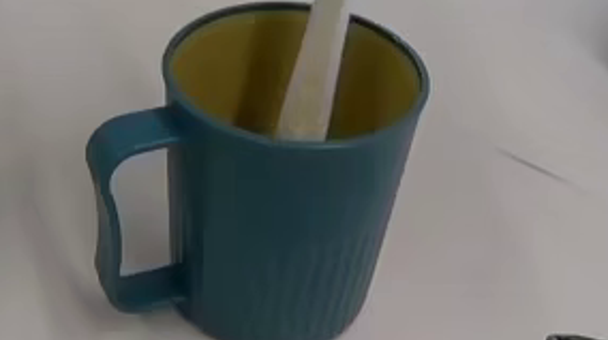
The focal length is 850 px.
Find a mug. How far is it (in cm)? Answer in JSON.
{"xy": [277, 221], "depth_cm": 24.2}
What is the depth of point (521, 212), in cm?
34.2
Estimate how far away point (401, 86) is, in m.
0.258
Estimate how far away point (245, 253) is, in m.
0.249
